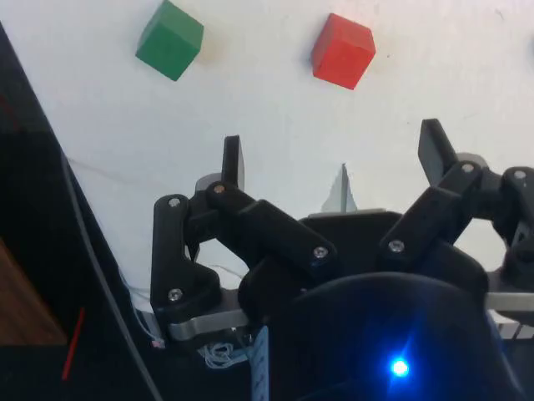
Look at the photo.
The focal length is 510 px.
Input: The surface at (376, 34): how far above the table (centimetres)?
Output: 0.0 centimeters.
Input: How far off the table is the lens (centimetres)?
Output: 52.2 centimeters.
